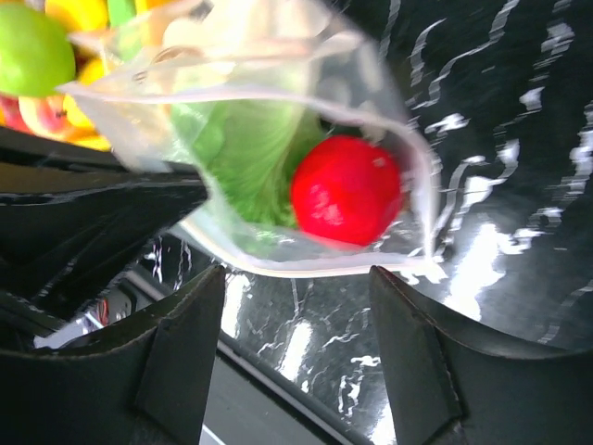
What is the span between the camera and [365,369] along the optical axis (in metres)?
0.33

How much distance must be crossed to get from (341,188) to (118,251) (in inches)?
4.99

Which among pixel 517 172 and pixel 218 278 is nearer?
pixel 218 278

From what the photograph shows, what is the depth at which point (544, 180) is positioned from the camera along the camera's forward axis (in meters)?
0.22

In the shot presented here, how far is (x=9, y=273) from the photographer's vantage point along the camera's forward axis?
11.8 centimetres

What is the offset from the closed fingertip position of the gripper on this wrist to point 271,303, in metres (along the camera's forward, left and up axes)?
(0.219, 0.027, -0.059)

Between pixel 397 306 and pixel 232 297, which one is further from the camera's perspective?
pixel 232 297

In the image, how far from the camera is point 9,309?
4.67 inches

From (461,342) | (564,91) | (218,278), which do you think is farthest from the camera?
(564,91)

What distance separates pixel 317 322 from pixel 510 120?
0.23 meters

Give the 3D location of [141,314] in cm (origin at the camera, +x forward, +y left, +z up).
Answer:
(9.5, 4.2, -2.3)

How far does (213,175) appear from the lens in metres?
0.23

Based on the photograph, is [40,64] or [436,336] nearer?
[436,336]

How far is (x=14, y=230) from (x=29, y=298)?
24mm

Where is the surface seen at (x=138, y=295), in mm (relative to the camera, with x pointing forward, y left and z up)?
(496, 222, -95)

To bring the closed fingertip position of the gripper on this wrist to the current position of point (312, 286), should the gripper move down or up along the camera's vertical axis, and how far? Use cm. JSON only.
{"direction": "down", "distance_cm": 3.6}

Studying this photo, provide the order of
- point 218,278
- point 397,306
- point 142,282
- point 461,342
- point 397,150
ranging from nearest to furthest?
1. point 461,342
2. point 397,306
3. point 218,278
4. point 397,150
5. point 142,282

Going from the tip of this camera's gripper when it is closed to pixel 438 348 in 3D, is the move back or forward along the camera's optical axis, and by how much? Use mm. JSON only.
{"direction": "back", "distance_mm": 73}

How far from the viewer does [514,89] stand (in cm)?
21.9

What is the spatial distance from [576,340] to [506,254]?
0.07 m

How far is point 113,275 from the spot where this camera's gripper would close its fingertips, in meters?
0.08

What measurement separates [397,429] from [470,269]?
0.589ft

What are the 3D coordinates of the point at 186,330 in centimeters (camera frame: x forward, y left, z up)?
(9.9, 3.1, -2.8)

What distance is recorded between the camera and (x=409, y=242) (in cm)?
27.7

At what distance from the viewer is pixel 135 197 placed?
5.45 inches

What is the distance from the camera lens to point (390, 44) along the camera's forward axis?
0.25 meters

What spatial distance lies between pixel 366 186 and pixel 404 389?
0.14 meters
